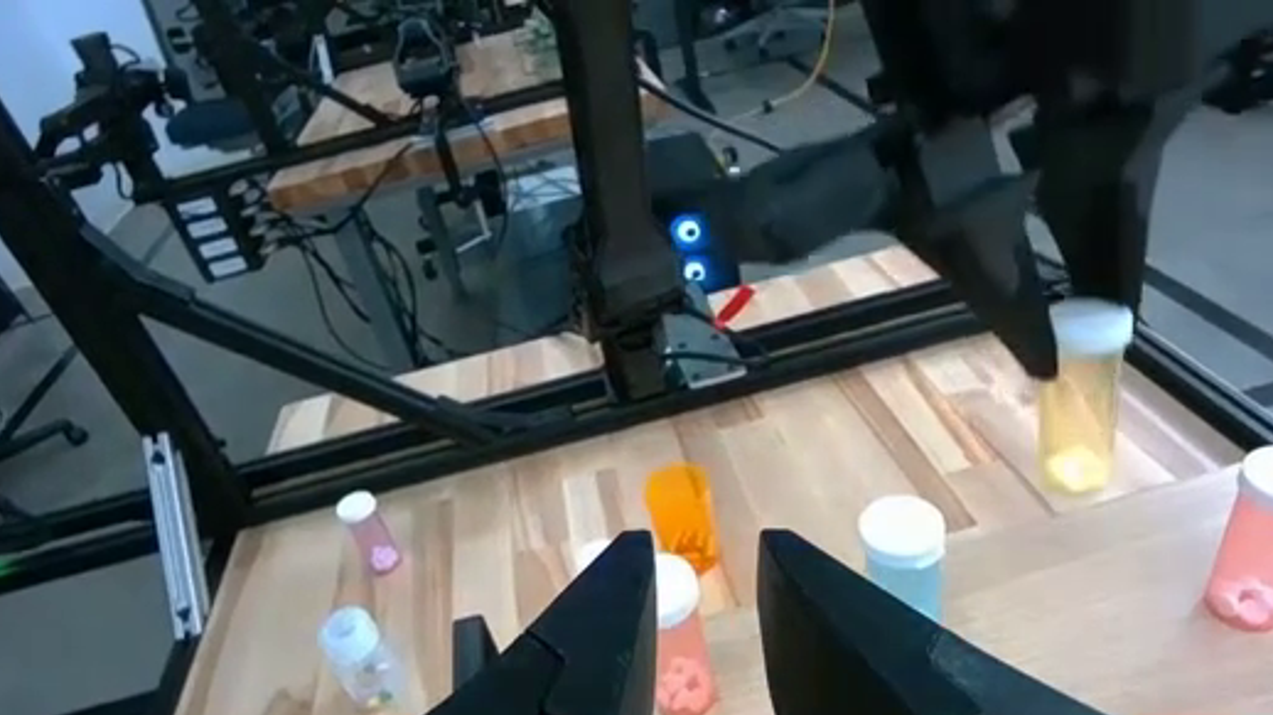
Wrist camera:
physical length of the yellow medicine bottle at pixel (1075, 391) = 6.6 cm.
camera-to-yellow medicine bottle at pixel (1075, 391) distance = 25.1 cm.
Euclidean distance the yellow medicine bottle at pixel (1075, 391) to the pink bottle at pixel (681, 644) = 14.8 cm.
